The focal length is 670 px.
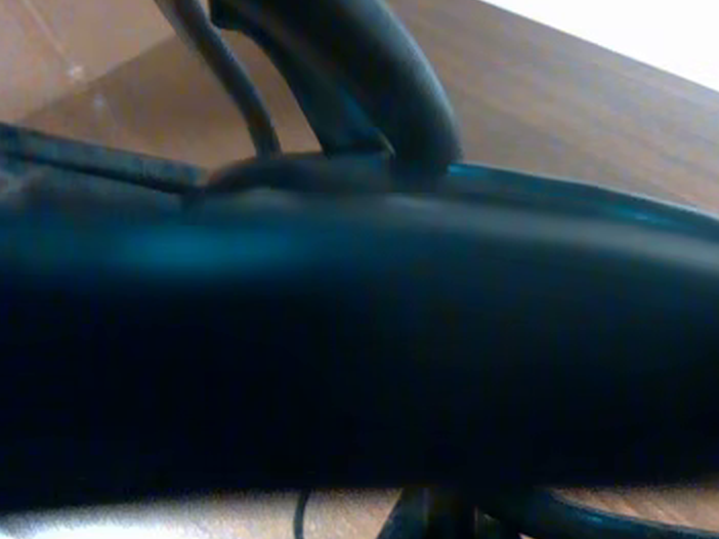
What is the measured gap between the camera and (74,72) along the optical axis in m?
0.915

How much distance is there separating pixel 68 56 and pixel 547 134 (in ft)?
2.020

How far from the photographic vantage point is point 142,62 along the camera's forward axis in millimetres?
936

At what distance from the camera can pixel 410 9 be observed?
2.862 feet

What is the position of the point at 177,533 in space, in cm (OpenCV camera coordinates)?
(-12.5, 18.5, 48.0)

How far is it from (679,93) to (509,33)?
0.744 feet

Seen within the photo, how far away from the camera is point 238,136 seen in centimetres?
77.6

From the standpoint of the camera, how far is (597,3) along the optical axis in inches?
27.21

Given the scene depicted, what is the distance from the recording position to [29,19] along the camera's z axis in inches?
33.77

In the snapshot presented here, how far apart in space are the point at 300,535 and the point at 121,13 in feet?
2.396

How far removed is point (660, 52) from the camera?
661 millimetres

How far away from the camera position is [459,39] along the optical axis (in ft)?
2.620

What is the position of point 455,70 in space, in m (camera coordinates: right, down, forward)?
(0.111, -0.226, 0.760)

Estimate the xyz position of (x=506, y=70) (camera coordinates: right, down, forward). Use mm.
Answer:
(166, -222, 737)

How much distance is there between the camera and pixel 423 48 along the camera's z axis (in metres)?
0.807
